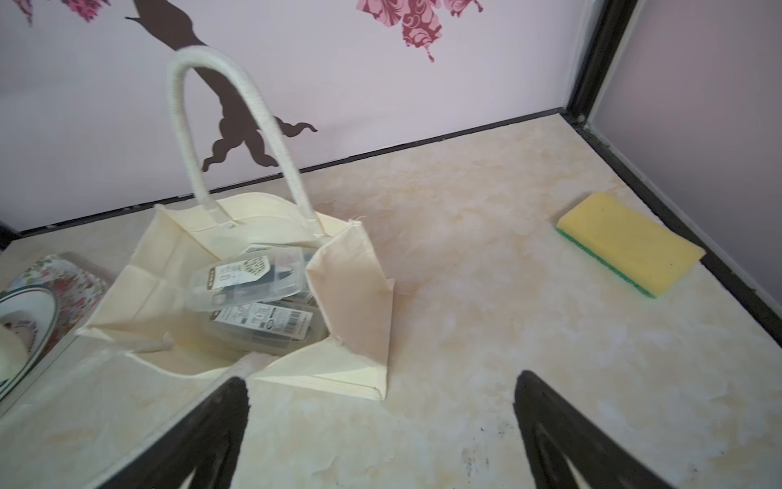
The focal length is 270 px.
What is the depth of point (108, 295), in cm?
23.0
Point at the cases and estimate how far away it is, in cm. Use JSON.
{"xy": [249, 275], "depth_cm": 27.1}
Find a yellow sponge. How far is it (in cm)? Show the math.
Pixel: (630, 245)
Edges: (611, 269), (643, 215)
Apparent span = √((643 - 611)² + (269 - 215)²) = 63 px
Actual span ≈ 7.5 cm
Depth = focal length · actual span / apparent span = 270 · 7.5 / 63 = 32.1 cm
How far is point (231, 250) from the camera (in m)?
0.315
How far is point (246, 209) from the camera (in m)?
0.286
